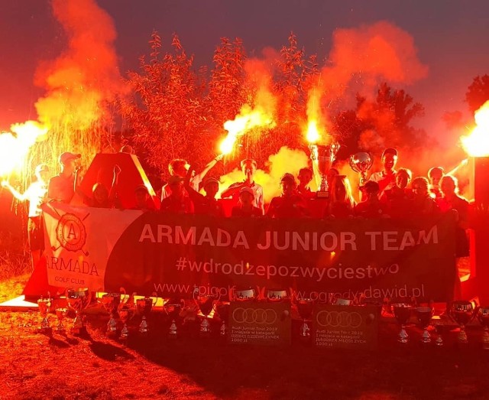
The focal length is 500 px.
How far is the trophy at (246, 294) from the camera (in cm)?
623.0
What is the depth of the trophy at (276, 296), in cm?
624.2
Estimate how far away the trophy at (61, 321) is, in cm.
680.9
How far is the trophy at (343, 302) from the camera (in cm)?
616.0
